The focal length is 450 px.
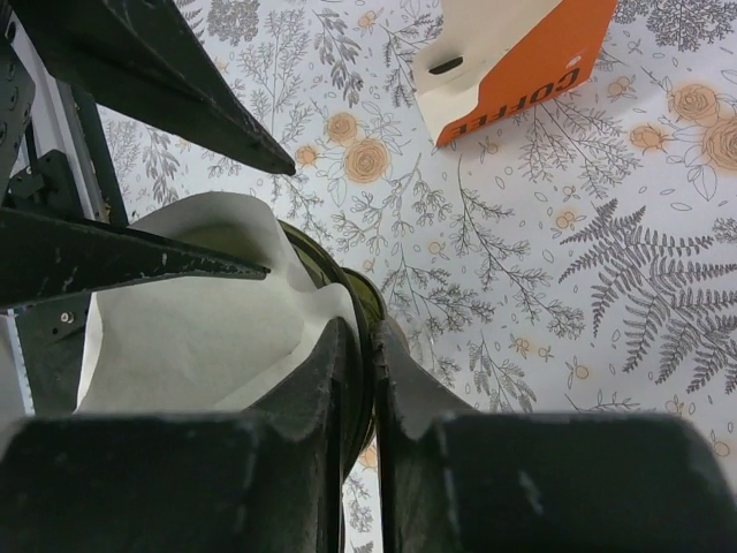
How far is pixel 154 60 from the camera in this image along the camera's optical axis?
10.2cm

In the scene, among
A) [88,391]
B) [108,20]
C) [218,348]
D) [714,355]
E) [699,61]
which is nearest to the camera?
[108,20]

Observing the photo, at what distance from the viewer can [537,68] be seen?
0.284 metres

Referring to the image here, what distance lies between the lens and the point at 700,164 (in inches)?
12.10

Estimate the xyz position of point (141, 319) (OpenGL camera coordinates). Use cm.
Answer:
(-7.9, -1.5, -15.7)

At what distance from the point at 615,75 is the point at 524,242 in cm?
14.4

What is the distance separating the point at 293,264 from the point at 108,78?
73 millimetres

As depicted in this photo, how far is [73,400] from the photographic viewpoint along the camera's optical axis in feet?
1.339

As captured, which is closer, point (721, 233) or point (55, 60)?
point (55, 60)

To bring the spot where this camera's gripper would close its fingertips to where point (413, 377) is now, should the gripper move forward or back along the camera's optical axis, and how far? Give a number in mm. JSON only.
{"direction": "back", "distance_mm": 53}

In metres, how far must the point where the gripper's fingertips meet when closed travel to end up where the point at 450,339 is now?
0.195

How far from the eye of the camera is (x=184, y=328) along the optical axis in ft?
0.541

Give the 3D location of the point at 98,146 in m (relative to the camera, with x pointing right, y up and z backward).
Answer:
(-0.283, 0.138, -0.471)

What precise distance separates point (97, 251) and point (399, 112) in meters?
0.323

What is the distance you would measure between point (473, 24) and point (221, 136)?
0.261 meters

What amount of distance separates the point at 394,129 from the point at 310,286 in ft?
0.841

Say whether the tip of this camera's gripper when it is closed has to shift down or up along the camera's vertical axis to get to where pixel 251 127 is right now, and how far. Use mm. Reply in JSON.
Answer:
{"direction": "up", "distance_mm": 63}

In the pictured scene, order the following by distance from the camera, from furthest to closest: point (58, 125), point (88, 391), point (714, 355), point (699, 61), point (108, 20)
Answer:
point (58, 125), point (699, 61), point (714, 355), point (88, 391), point (108, 20)

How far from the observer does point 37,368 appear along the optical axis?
1.403 ft

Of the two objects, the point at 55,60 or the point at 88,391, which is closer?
the point at 55,60

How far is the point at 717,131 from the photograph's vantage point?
1.012 feet

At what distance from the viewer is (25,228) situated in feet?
0.265

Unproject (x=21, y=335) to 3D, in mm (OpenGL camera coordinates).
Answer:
(-342, -57, -442)

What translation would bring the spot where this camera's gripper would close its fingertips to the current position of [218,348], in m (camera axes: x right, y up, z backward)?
(-0.054, -0.009, -0.022)

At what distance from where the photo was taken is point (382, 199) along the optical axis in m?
0.367

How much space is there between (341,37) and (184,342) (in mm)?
346

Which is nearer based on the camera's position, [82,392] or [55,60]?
[55,60]
